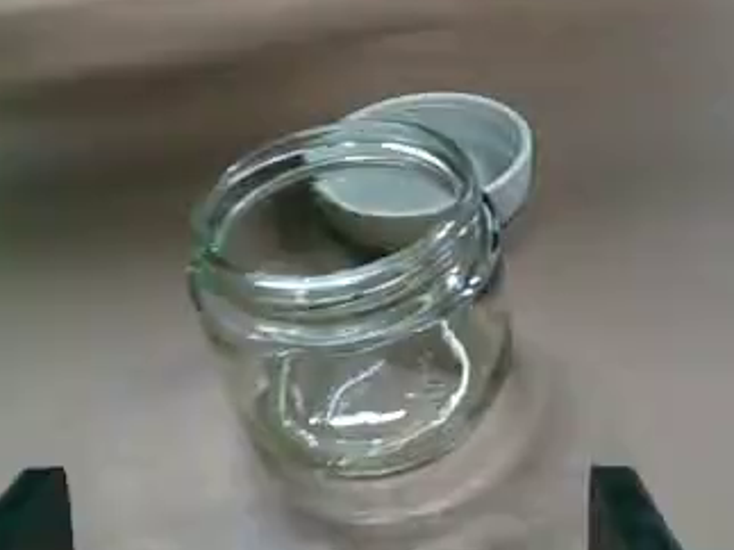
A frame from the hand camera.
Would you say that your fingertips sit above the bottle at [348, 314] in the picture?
No.
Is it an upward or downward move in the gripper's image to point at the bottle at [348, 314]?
The gripper should go up.
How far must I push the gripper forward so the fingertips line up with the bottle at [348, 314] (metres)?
Still 0.063 metres.
